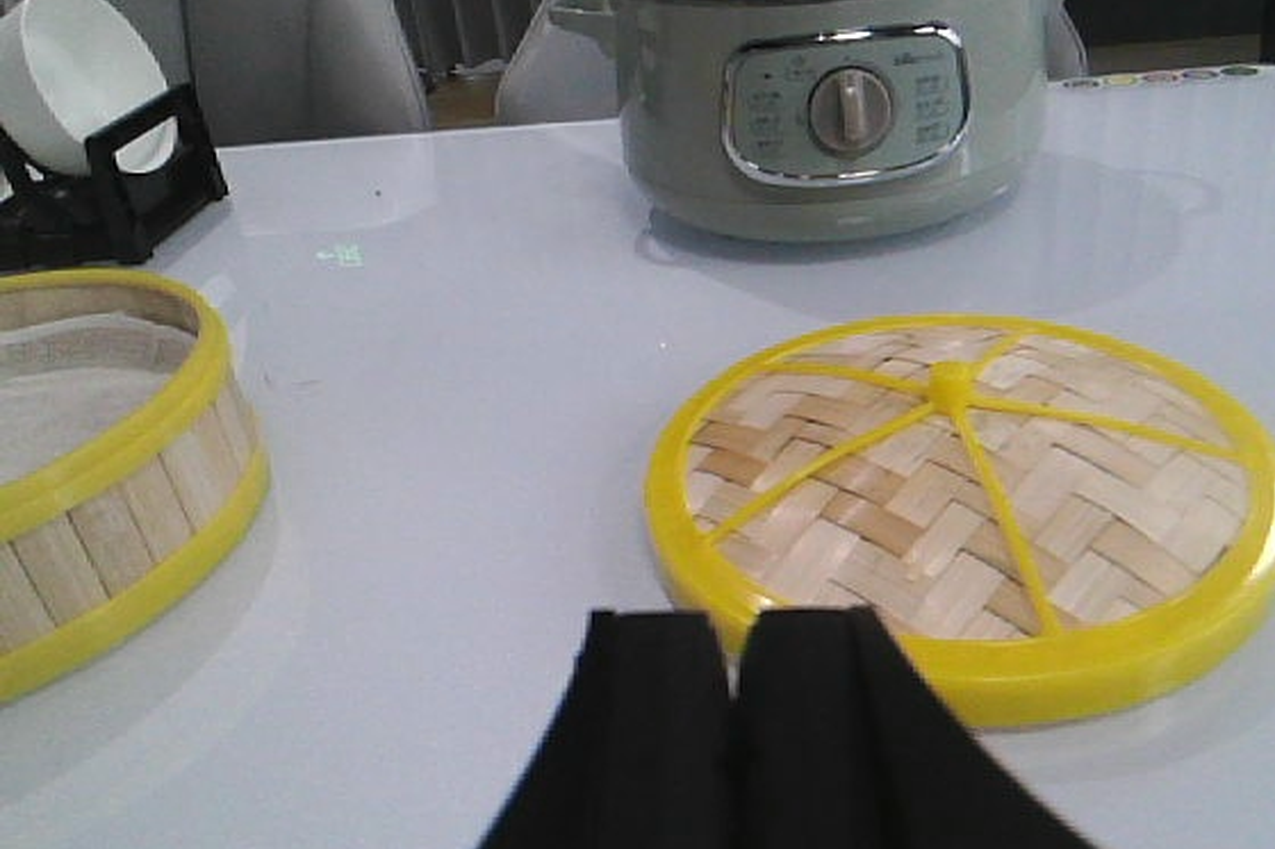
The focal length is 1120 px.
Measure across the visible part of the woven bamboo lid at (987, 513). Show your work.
True span ~ 21.3 cm
Edge pixels: (675, 417), (1268, 601)
Span in pixels = sqrt((1268 - 675)**2 + (601 - 417)**2) = 621 px
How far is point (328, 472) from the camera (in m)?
0.464
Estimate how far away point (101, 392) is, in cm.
47.8
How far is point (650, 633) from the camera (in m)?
0.107
